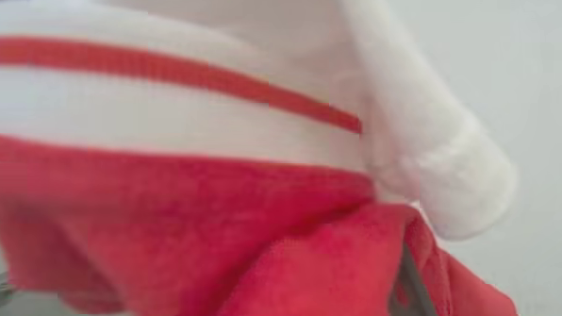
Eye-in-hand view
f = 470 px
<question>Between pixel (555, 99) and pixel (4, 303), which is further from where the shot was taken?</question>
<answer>Pixel (4, 303)</answer>
